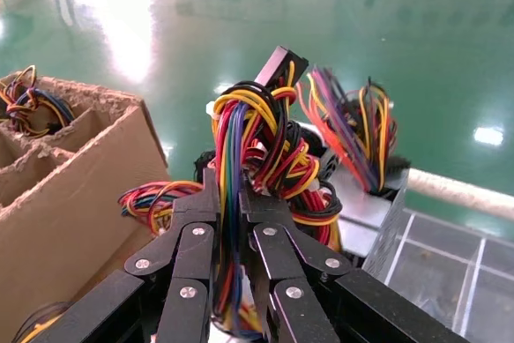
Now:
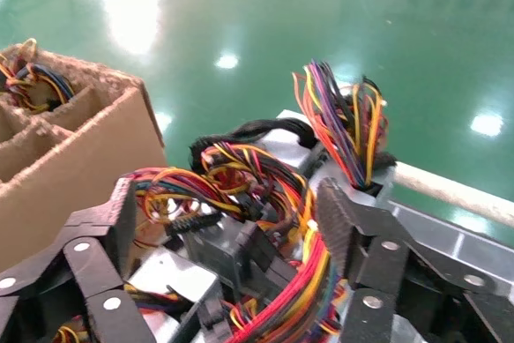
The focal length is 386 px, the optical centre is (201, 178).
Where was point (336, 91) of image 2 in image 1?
[342, 95]
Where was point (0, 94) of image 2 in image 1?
[1, 121]
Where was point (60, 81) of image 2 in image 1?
[60, 105]
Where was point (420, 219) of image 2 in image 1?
[438, 226]
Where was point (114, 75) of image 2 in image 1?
[114, 95]
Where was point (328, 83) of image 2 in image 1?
[333, 88]
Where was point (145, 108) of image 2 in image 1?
[146, 126]
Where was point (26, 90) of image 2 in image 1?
[26, 115]
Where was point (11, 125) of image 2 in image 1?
[11, 151]
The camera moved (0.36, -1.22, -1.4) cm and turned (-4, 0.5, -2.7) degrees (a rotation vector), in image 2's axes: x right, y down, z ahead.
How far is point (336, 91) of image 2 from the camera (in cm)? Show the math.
Match in image 1: (342, 95)
Lens distortion: small
With the camera's turn undone = (342, 95) rotated by (4, -0.5, 2.7) degrees = (345, 73)
Shift in y = 73 - 91 = -18 px
Pixels from centre = 73 - 178 = -105 px
Depth = (focal length * move down - pixels from centre * move ahead) / shift = (386 * (-1.22) - (-105) * (-1.4)) / (-18) = (-470.92 - 147) / (-18) = -617.92 / (-18) = 34.3 cm
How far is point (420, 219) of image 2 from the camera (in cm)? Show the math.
Match in image 1: (438, 226)
Lens distortion: small
With the camera's turn undone = (438, 226) rotated by (4, -0.5, 2.7) degrees = (430, 210)
Shift in x = 430 - 420 = 10 px
Pixels from centre = 430 - 201 = 229 px
Depth = (focal length * move right - pixels from centre * move ahead) / shift = (386 * 0.36 - 229 * (-1.4)) / 10 = (138.96 - (-320.6)) / 10 = 459.56 / 10 = 46.0 cm
